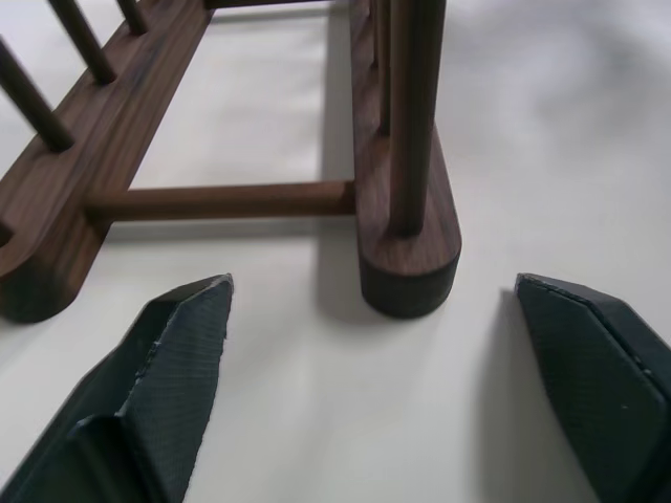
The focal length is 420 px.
Query: Checking: how far is the surface at 69,119 from the surface at 332,283 in centimeters?
Result: Approximately 10.5cm
Query: Please identify which of the surface at 332,283 and the surface at 503,125 is nearest the camera.
Result: The surface at 332,283
Query: What's the camera depth reading for the surface at 69,119 in centimeters?
Result: Approximately 13.5cm
Query: Is the surface at 542,143 nearer to the point the photo was taken from than the surface at 322,340? (Y/N)
Result: N
Query: Determine the distance from the surface at 503,125 to the surface at 150,328. [centimeters]
Result: Approximately 12.7cm
Query: Depth reading at the surface at 150,328 in centimeters?
Result: Approximately 6.9cm
Query: What depth does the camera see the surface at 50,128 at in centimeters?
Result: Approximately 11.9cm
Query: how far is it the surface at 322,340 to the surface at 50,128
[centimeters]
Result: Approximately 10.0cm
